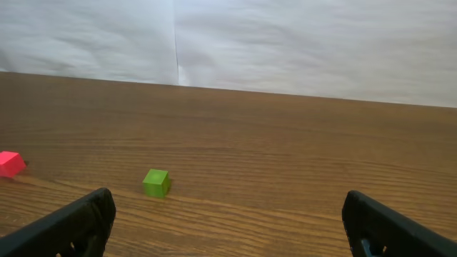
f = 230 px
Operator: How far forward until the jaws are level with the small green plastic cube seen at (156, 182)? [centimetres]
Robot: 16.1 centimetres
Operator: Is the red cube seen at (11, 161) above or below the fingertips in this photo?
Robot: above
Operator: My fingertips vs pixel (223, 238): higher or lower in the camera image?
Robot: higher
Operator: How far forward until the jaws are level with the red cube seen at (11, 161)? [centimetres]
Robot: 20.2 centimetres
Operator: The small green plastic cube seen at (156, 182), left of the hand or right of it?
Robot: left
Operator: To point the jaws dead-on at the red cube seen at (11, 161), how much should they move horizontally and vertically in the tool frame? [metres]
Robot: left by 0.324 metres, then down by 0.129 metres
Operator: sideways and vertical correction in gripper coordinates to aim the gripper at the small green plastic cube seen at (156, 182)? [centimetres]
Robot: left by 9.6 centimetres, then down by 12.9 centimetres
